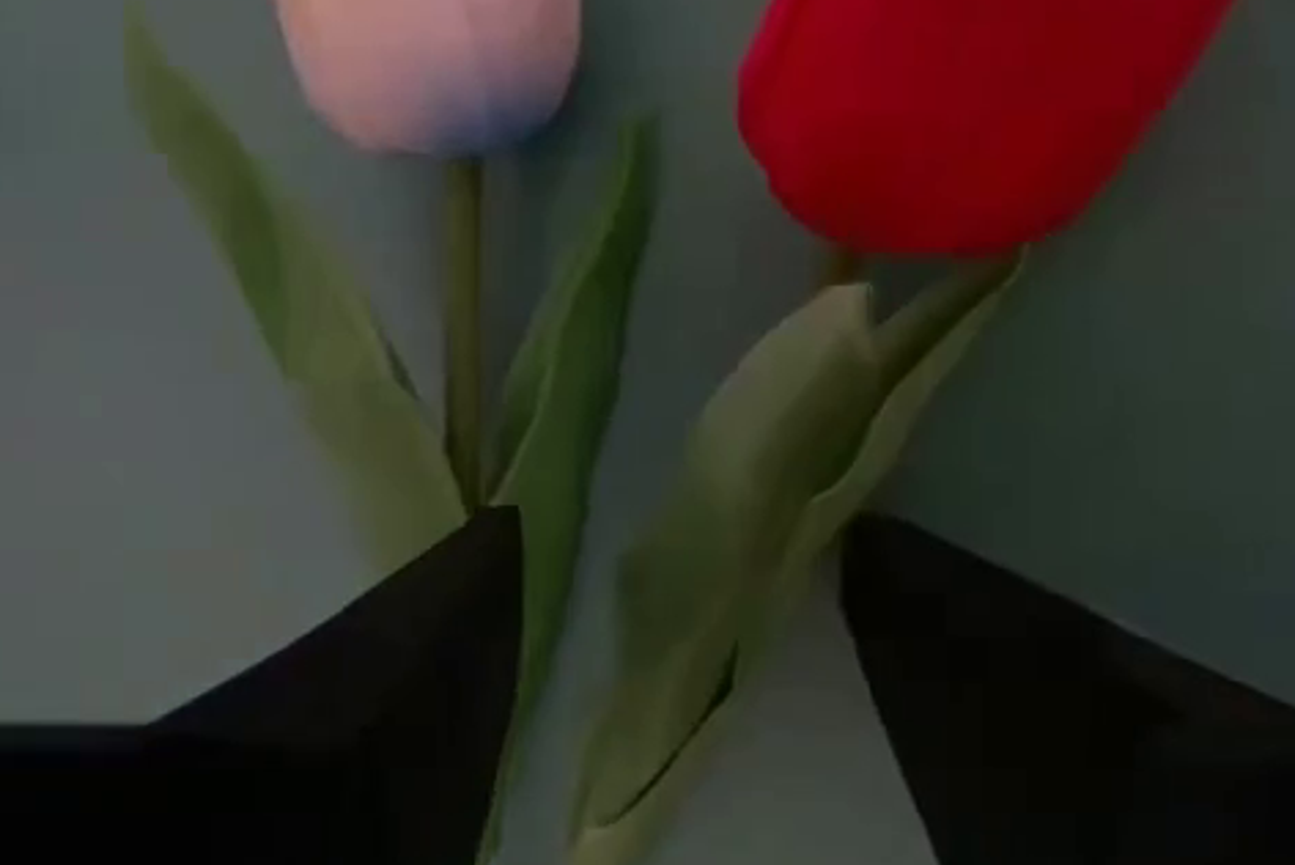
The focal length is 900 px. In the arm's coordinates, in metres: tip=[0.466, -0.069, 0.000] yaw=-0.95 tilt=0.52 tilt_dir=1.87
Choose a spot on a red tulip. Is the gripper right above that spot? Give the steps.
Red tulip: pixel (991, 56)
Going straight down, the gripper lands at: (701, 541)
Offset right in the image ~ 0.031 m
Offset up in the image ~ 0.052 m
Image right, in the arm's axes = (cos(yaw), sin(yaw)) = (cos(-0.95), sin(-0.95)) = (0.582, -0.813)
Image up, in the arm's axes = (-sin(yaw), cos(yaw)) = (0.813, 0.582)
Move = offset right * image right + offset up * image up = 0.031 * (0.582, -0.813) + 0.052 * (0.813, 0.582) = (0.060, 0.005) m
Target = tip + move = (0.466, -0.069) + (0.060, 0.005) = (0.526, -0.064) m
Distance to move = sqrt(0.060**2 + 0.005**2) = 0.060 m
Lined up (within 0.02 m)? 0.060 >= 0.02, so no
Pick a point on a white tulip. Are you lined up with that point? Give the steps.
White tulip: pixel (421, 1)
Going straight down, the gripper lands at: (701, 541)
Offset right in the image ~ -0.021 m
Offset up in the image ~ 0.060 m
Image right, in the arm's axes = (cos(yaw), sin(yaw)) = (cos(-0.95), sin(-0.95)) = (0.582, -0.813)
Image up, in the arm's axes = (-sin(yaw), cos(yaw)) = (0.813, 0.582)
Move = offset right * image right + offset up * image up = -0.021 * (0.582, -0.813) + 0.060 * (0.813, 0.582) = (0.037, 0.052) m
Target = tip + move = (0.466, -0.069) + (0.037, 0.052) = (0.503, -0.017) m
Distance to move = sqrt(0.037**2 + 0.052**2) = 0.064 m
Lined up (within 0.02 m)? 0.064 >= 0.02, so no
